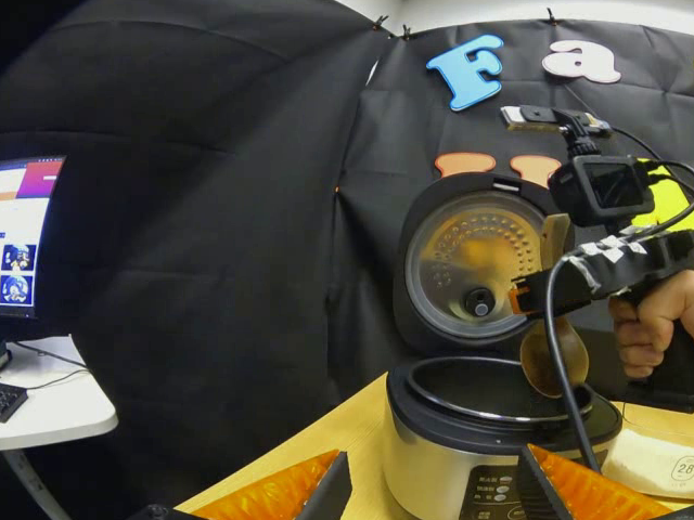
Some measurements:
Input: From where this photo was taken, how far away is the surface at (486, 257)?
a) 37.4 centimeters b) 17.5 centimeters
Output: a)
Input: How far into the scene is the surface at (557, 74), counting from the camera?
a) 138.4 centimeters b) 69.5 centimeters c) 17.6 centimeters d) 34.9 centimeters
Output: b)
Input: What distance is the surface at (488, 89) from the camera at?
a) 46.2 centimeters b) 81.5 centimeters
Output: b)
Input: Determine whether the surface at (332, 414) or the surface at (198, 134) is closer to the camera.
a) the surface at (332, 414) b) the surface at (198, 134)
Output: a)
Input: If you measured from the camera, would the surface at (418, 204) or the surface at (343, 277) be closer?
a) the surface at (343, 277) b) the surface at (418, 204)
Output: b)
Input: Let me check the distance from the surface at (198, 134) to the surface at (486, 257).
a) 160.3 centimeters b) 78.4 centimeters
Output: b)
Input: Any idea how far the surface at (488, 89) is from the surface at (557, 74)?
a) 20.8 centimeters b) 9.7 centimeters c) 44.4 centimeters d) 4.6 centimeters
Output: a)
